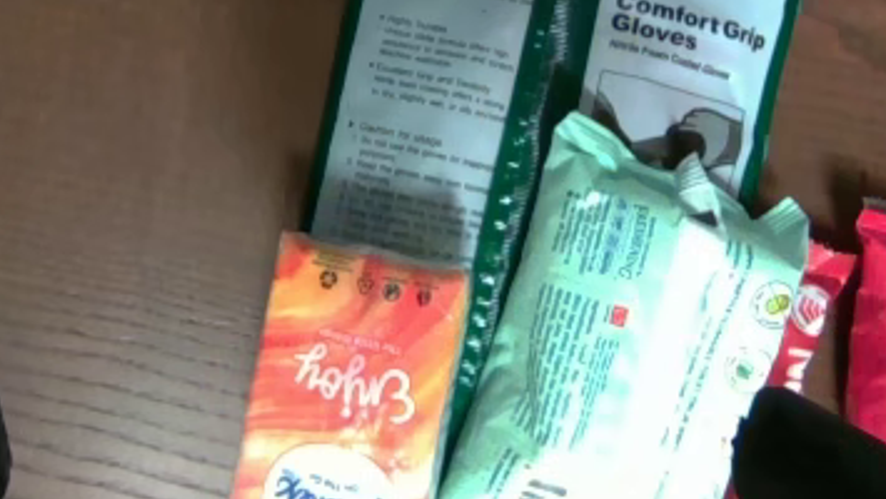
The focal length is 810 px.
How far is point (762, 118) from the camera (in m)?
0.25
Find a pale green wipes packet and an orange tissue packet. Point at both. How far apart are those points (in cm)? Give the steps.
Pale green wipes packet: at (655, 280), depth ≈ 21.5 cm
Orange tissue packet: at (350, 390), depth ≈ 20.3 cm
Offset in the image plane ≈ 8.5 cm
Depth offset = 21.5 - 20.3 = 1.2 cm
Total distance = √(offset in the image plane² + depth offset²) = √(8.5² + 1.2²) = 8.6 cm
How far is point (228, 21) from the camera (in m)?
0.25
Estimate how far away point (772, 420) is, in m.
0.09
